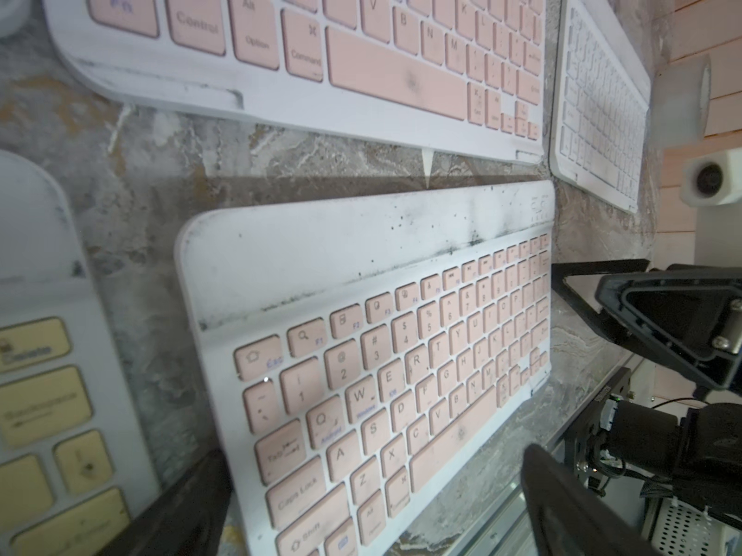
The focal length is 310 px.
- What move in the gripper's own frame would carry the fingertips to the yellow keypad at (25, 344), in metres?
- Left by 0.082 m / up by 0.044 m / back by 0.004 m.
